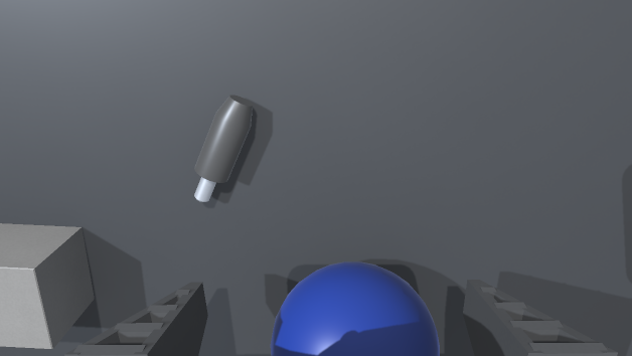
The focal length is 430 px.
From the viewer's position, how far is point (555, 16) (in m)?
0.14

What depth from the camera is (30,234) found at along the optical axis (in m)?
0.16

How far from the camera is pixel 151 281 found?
17.6cm

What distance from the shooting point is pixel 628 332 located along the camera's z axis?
178 millimetres

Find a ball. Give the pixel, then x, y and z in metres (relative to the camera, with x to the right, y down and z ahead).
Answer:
[353,317], at (0.011, 0.041, 0.127)

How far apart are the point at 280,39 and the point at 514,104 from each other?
0.08 metres

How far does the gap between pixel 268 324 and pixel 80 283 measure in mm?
76

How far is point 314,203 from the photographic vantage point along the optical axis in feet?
0.53

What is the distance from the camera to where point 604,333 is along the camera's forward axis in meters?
0.18

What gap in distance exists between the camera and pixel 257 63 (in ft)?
0.47

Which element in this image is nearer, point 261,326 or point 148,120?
point 148,120

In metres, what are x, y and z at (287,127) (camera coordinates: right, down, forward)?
(-0.010, -0.018, 0.151)

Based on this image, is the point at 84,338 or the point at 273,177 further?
the point at 84,338

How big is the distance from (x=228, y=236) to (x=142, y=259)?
3.7 centimetres

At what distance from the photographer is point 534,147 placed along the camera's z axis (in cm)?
15.1

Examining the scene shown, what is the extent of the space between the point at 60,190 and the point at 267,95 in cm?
8.7

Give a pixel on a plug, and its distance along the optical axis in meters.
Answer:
[222,145], 0.142 meters

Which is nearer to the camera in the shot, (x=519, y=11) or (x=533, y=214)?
(x=519, y=11)

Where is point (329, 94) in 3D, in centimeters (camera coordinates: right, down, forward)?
(0.5, -2.8, 14.7)
